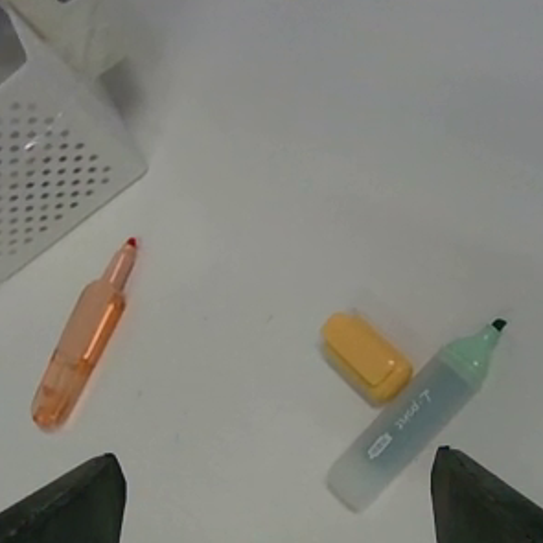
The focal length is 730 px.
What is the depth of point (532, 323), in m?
0.320
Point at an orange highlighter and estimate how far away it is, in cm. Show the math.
Location: (100, 306)
Edges: (40, 426), (134, 238)
Size in the image = √((134 − 40)² + (426 − 238)²) = 210 px
Real size ≈ 11.8 cm
Depth = focal length × real size ÷ size in the image = 730 × 11.8 ÷ 210 = 41.0 cm
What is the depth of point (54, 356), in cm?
40.8
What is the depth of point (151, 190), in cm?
43.3
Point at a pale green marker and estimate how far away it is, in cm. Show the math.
Location: (451, 378)
Edges: (339, 498), (505, 320)
Size in the image = √((505 − 339)² + (498 − 320)²) = 243 px
Real size ≈ 10.8 cm
Depth = focal length × real size ÷ size in the image = 730 × 10.8 ÷ 243 = 32.4 cm
